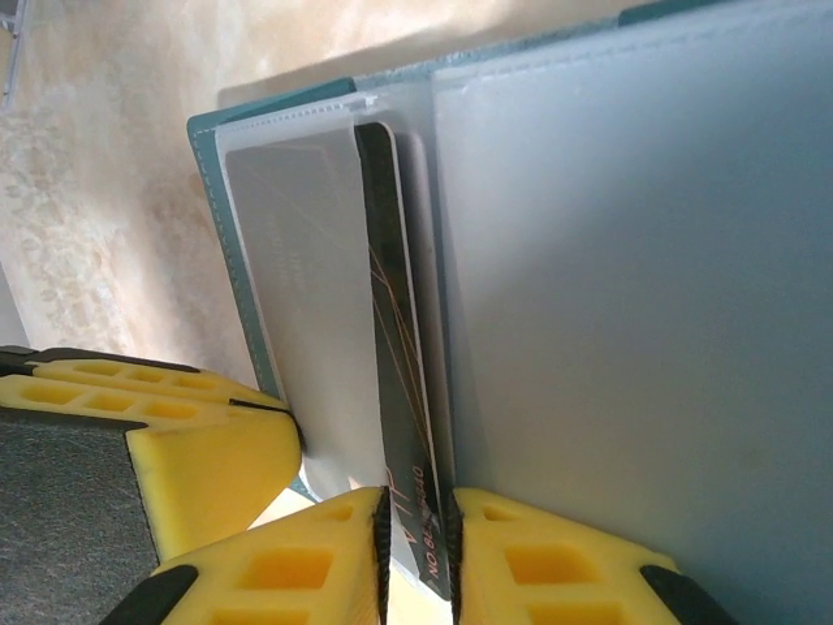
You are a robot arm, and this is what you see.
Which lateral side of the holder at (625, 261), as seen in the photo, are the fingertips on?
left
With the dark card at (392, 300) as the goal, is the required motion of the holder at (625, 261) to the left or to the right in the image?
left
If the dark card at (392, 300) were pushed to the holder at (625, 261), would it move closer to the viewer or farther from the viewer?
closer
